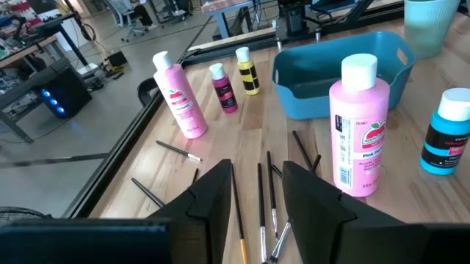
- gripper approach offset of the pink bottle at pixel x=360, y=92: 10.9 cm
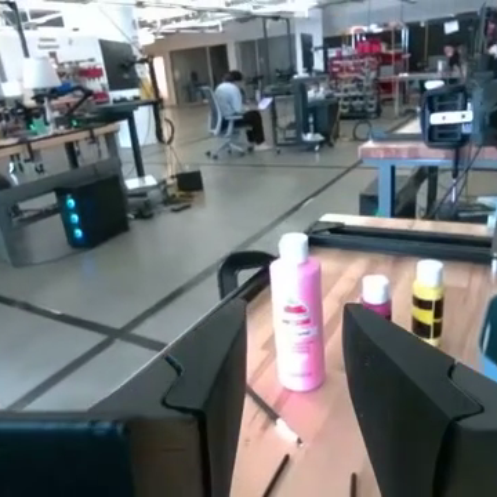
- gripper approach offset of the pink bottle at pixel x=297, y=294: 28.9 cm
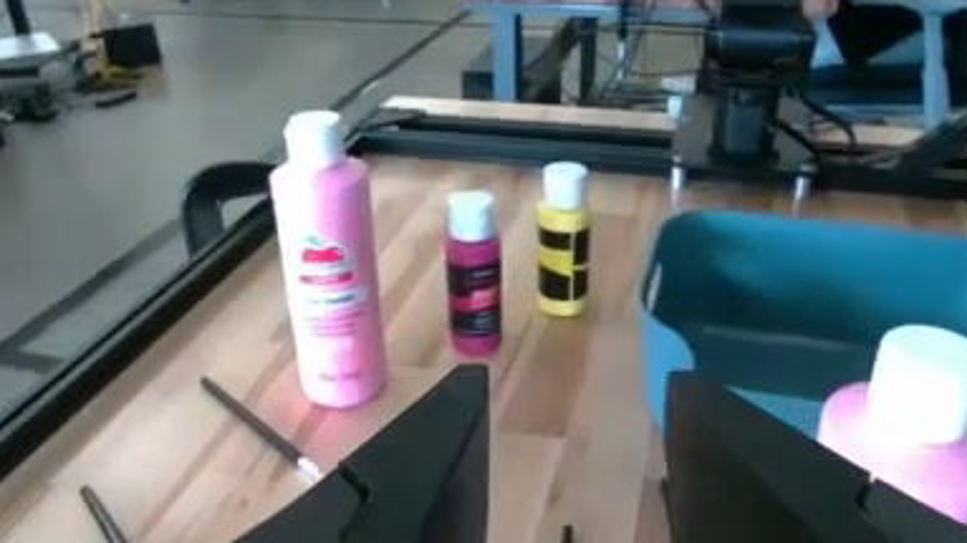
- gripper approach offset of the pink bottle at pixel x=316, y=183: 29.7 cm
